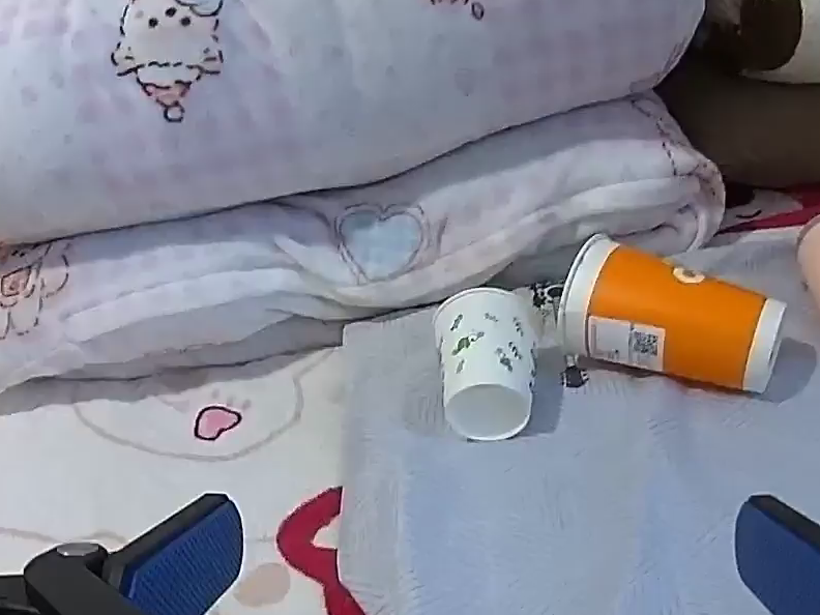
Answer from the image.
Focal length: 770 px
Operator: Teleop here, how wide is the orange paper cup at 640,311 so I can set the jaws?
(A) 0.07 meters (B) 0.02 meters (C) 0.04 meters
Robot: (A)
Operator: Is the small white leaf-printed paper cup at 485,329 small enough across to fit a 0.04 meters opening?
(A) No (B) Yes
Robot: (A)
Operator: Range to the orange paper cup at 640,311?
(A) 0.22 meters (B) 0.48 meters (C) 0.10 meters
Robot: (B)
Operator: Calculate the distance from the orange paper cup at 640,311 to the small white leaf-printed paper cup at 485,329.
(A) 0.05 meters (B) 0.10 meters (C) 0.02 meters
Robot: (B)
